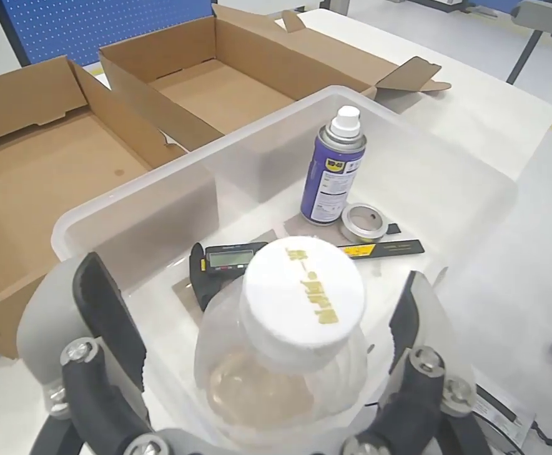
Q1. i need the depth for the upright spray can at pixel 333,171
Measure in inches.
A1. About 10.7 inches.

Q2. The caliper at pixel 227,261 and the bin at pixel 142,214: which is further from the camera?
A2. The caliper.

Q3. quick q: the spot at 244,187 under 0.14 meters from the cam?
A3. No.

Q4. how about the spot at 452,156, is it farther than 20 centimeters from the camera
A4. Yes.

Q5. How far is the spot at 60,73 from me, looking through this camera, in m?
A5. About 0.382 meters.

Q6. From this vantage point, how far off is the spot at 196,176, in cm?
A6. About 23.6 centimeters.

